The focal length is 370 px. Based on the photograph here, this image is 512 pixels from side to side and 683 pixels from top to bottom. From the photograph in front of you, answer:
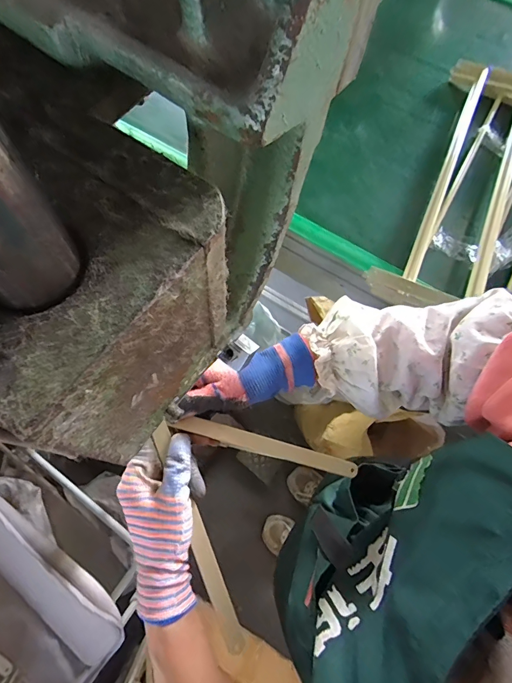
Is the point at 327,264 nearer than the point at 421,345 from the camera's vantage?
No

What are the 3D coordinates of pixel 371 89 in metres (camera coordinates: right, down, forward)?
(0.344, -0.752, 1.108)

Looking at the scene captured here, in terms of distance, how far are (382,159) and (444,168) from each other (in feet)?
0.58

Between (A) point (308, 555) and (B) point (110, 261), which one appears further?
(A) point (308, 555)

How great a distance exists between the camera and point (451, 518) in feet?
0.90

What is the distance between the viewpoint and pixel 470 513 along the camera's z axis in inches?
10.35

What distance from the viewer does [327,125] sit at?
3.219 feet

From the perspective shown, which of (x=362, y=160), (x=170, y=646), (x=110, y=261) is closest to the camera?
(x=110, y=261)

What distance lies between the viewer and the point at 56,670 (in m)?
0.57

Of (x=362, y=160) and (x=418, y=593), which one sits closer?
(x=418, y=593)

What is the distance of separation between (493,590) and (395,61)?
62.00 inches

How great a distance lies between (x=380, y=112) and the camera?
3.515 feet

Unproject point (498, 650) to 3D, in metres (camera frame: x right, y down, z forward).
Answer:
(0.129, 0.165, 0.207)

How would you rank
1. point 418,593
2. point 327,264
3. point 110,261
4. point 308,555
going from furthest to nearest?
point 327,264 → point 308,555 → point 418,593 → point 110,261

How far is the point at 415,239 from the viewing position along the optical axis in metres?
0.85

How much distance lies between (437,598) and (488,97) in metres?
1.71

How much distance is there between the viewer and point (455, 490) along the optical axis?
28.5 cm

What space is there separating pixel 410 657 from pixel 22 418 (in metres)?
0.26

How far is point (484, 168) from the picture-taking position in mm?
1040

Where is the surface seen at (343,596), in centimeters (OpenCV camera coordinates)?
(7.8, 23.0, 34.5)

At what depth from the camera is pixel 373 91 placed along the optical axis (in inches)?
43.52

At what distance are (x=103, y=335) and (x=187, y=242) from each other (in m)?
0.04

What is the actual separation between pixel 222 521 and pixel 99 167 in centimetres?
142.1
